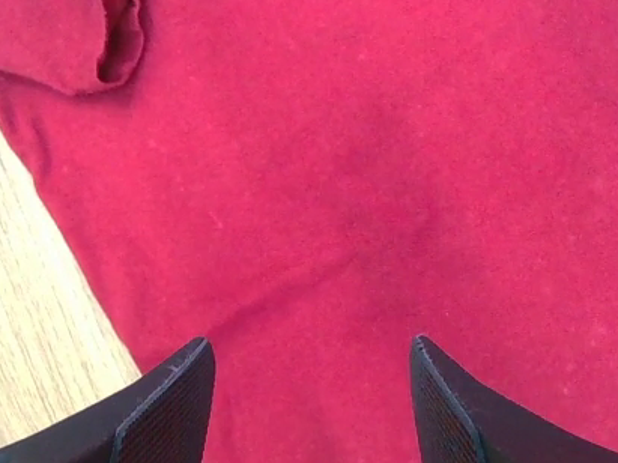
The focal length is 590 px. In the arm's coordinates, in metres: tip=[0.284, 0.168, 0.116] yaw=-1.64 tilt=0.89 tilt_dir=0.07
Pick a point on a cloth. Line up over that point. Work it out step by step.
Cloth: at (316, 139)
Where the gripper would land: (359, 322)
Offset right in the picture ≈ -0.017 m
Offset up in the picture ≈ 0.078 m
Picture right, in the arm's axes = (cos(yaw), sin(yaw)) = (cos(-1.64), sin(-1.64)) = (-0.069, -0.998)
Picture up, in the arm's axes = (-sin(yaw), cos(yaw)) = (0.998, -0.069)
Move = offset right * picture right + offset up * picture up = -0.017 * (-0.069, -0.998) + 0.078 * (0.998, -0.069) = (0.079, 0.012) m
Target = tip + move = (0.284, 0.168) + (0.079, 0.012) = (0.363, 0.180) m
Distance to move = sqrt(0.079^2 + 0.012^2) = 0.080 m
Already lined up (within 0.02 m)? 0.080 >= 0.02, so no
